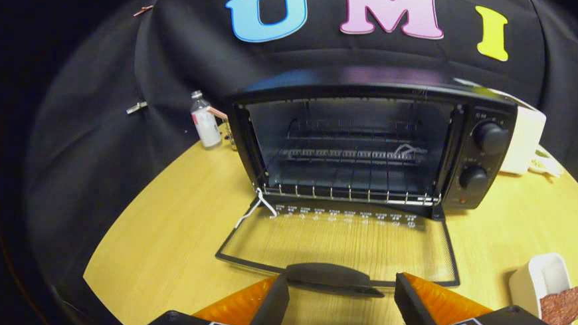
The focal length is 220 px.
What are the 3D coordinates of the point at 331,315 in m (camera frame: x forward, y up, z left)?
(0.164, -0.174, -0.034)

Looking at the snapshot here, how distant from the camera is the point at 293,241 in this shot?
0.867 ft

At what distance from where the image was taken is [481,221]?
20.9cm

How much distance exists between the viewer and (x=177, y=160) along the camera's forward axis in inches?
24.26

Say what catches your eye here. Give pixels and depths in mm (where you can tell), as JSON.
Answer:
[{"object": "door handle", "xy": [329, 274], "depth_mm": 189}, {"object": "tabletop", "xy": [173, 236], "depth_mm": 330}, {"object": "small white dish", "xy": [539, 280]}]

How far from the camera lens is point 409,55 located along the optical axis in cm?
56.9

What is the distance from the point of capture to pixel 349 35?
0.593 m

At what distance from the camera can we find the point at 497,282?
12.1 cm

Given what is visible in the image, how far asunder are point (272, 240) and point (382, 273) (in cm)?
15.1

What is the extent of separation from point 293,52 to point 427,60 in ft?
1.488

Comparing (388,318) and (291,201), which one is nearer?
(388,318)

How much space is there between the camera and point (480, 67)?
484mm

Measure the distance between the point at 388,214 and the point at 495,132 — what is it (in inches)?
7.47

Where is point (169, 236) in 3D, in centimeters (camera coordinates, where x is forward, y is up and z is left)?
(33.5, -13.8, 22.9)

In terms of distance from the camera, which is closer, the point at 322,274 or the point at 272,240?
the point at 322,274

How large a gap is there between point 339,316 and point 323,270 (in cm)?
6.0

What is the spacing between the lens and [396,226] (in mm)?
246

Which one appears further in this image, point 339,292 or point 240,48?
point 240,48
